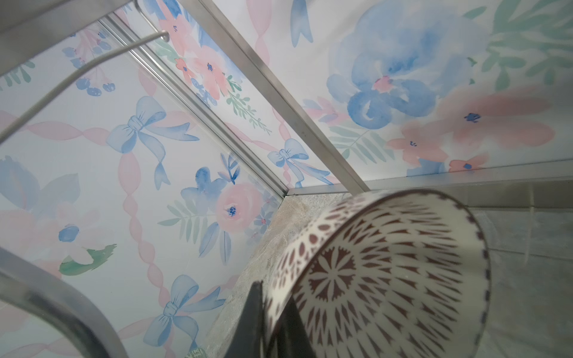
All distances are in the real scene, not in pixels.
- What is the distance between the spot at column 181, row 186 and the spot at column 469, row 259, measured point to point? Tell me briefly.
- Close to 51.5cm.
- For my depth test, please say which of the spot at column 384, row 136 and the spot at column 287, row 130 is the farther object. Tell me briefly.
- I think the spot at column 287, row 130.
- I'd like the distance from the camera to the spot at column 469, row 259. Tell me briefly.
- Its depth is about 10.0cm.
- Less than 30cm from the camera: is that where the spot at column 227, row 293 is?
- No.
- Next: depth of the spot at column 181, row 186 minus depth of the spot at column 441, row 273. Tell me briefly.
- The gap is 39.5cm.
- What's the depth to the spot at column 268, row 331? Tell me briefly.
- Estimated at 6.4cm.
